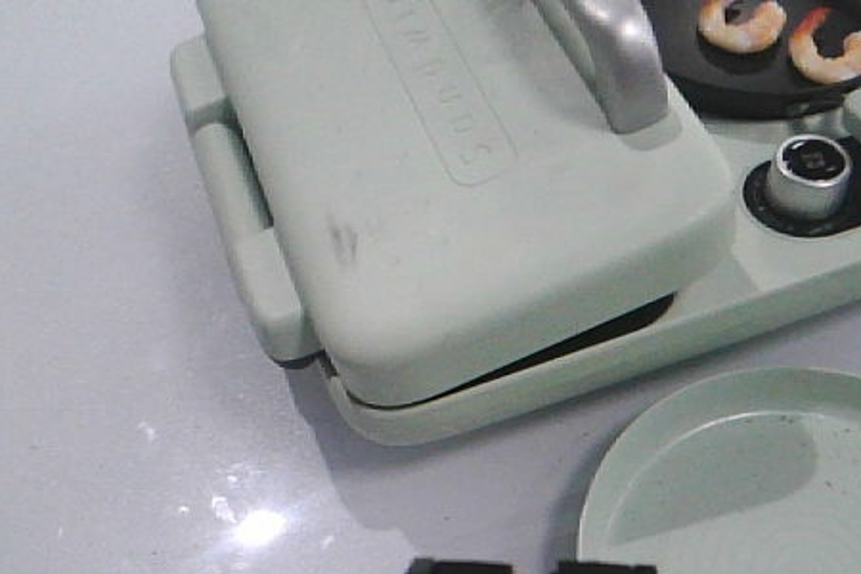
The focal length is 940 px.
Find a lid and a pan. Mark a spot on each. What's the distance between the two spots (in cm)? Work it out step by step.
Lid: pixel (467, 211), depth ≈ 34.5 cm
Pan: pixel (728, 85), depth ≈ 46.9 cm
Gap in the image plane ≈ 15.0 cm
Depth gap = 46.9 - 34.5 = 12.4 cm
Total distance = sqrt(gap in the image plane^2 + depth gap^2) = sqrt(15.0^2 + 12.4^2) = 19.5 cm
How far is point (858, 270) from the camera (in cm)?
40.1
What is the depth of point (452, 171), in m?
0.354
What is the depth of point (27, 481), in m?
0.404
